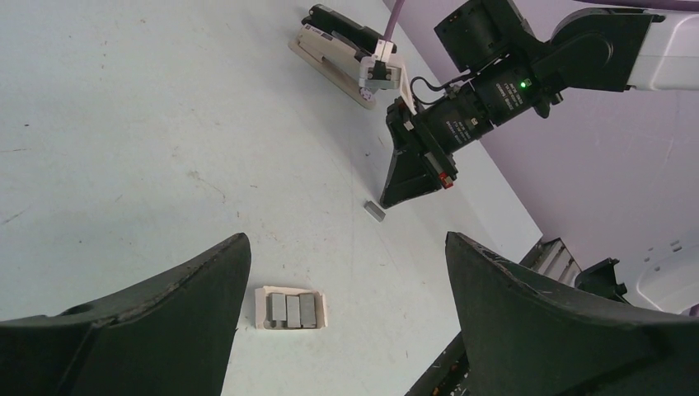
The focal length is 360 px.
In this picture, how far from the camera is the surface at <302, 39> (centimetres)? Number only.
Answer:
49.2
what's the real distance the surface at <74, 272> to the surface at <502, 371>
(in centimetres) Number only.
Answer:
25.8
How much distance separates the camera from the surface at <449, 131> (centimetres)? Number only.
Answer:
36.2
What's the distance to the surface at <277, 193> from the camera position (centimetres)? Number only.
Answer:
35.9
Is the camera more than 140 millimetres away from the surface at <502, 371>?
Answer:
no
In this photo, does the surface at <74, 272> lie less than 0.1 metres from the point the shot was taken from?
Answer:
no
